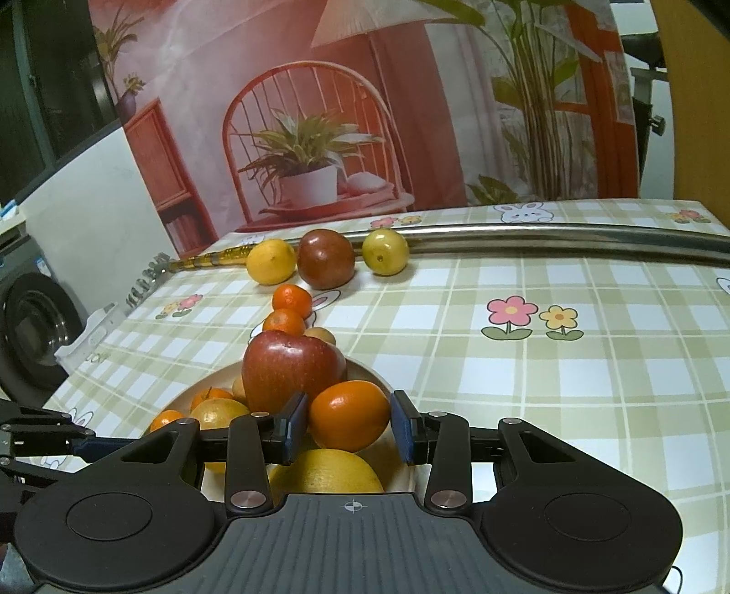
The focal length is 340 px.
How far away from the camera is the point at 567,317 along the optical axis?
0.730ft

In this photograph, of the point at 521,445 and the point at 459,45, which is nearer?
the point at 521,445

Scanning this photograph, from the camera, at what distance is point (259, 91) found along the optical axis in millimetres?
605

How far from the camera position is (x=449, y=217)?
44.1cm

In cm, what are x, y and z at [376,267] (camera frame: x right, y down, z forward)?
(2.6, -5.3, 33.9)

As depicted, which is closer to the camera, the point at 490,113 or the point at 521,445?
the point at 521,445

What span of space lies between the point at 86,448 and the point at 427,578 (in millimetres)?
217

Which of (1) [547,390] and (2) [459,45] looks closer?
(1) [547,390]

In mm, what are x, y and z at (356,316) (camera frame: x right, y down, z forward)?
(5, -3, 307)

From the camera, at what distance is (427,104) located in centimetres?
54.6

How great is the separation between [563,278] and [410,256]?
0.169 meters

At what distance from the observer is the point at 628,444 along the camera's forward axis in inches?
5.11

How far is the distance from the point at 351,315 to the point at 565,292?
19.3cm

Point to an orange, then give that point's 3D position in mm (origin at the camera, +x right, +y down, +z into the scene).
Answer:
[349, 421], at (0, 41, 136)

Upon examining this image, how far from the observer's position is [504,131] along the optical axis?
53.0 centimetres

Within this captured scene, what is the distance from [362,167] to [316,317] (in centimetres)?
47.3

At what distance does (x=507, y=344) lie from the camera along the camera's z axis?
0.732 feet

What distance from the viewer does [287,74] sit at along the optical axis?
0.567 m
